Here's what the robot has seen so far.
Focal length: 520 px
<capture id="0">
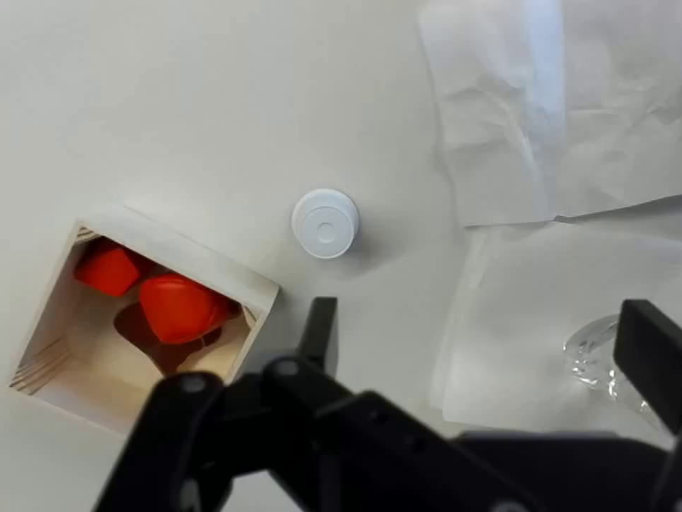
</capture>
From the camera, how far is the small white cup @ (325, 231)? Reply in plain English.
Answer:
351 millimeters.
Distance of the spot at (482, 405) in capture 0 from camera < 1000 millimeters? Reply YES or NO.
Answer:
YES
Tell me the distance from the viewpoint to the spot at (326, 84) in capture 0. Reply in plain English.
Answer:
Close to 374 millimeters.
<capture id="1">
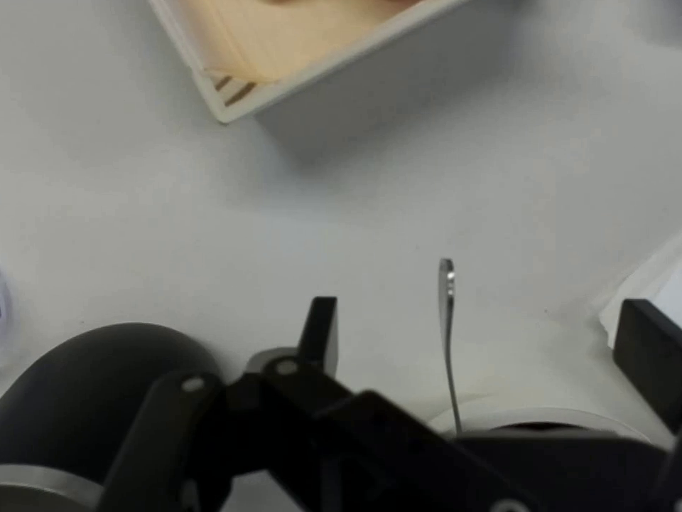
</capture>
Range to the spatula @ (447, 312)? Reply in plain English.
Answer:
It's roughly 249 millimeters from the lens.
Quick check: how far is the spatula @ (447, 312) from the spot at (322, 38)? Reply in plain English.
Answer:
The distance is about 135 millimeters.
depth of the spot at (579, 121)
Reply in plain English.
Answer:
223 millimeters or so.
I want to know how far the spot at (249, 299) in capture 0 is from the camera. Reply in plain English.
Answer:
About 351 millimeters.
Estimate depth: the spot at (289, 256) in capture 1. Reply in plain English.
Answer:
I'd say 244 millimeters.
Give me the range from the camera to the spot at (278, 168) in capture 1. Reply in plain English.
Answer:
Depth: 231 millimeters.
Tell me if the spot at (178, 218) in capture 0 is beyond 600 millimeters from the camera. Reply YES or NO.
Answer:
NO
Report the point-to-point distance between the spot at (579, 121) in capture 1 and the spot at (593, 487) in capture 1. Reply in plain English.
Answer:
~184 millimeters
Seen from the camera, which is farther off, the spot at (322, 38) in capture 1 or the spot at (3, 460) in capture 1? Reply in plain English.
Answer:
It's the spot at (322, 38) in capture 1.
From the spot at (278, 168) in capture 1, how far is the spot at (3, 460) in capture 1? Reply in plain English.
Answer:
That's roughly 141 millimeters.
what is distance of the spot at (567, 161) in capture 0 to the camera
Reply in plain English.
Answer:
Its depth is about 381 millimeters.
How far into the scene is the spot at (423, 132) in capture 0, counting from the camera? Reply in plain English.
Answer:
That's 382 millimeters.
